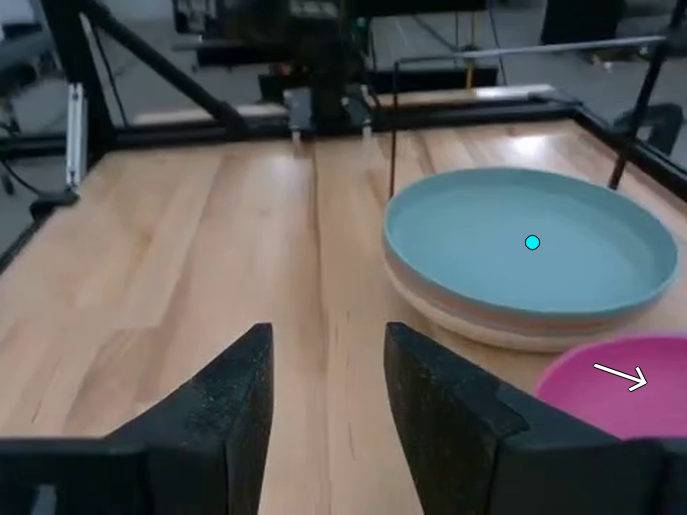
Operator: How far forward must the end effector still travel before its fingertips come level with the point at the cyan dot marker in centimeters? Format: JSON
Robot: {"result_cm": 26.4}
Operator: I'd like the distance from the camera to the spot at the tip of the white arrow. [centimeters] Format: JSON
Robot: {"result_cm": 26.3}
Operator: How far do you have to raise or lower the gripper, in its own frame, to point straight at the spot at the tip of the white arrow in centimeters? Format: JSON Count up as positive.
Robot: {"up_cm": -10.3}
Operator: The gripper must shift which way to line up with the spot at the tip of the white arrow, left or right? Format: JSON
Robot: {"result": "right"}
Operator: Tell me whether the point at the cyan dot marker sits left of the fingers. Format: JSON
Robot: {"result": false}
